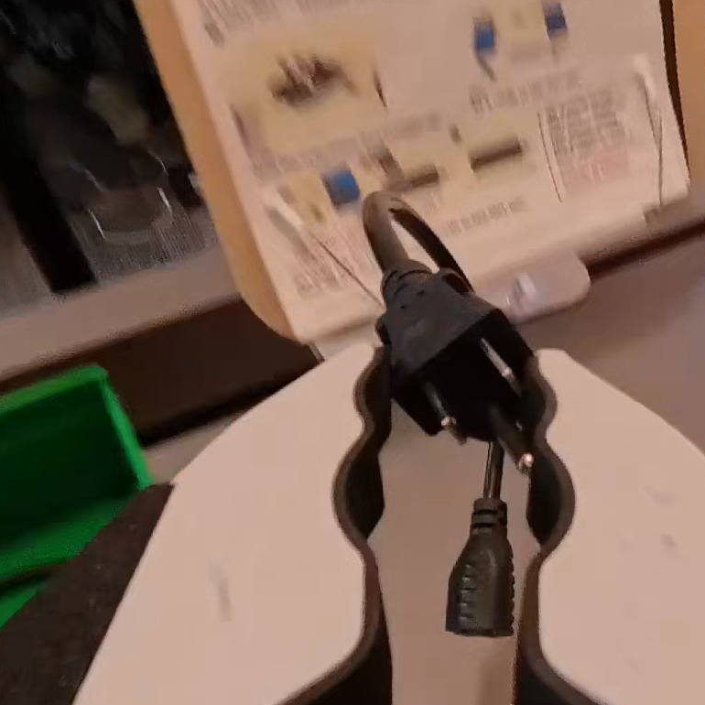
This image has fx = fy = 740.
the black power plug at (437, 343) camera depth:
5.2 inches
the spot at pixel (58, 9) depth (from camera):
77.7 inches
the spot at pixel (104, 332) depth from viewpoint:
23.5 inches
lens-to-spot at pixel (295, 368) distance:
21.7 inches
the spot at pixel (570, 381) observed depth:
4.3 inches
